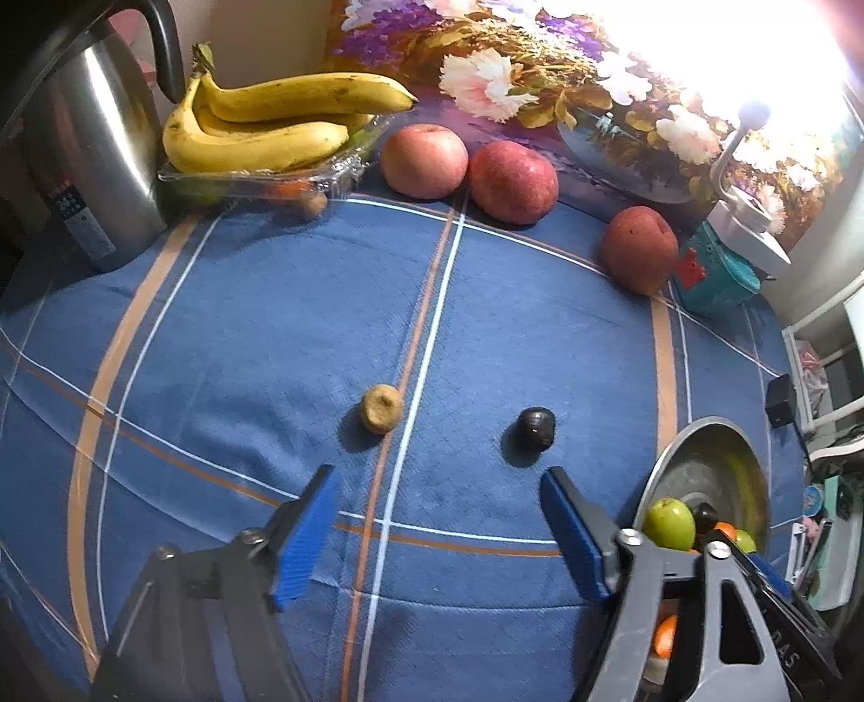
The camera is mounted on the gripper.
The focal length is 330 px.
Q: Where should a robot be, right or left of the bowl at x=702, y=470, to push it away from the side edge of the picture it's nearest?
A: right
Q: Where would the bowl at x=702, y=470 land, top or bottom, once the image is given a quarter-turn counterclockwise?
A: top
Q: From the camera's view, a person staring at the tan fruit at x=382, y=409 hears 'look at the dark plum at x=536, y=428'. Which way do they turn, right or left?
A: right
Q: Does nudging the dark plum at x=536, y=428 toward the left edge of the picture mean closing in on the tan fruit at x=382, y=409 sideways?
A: yes
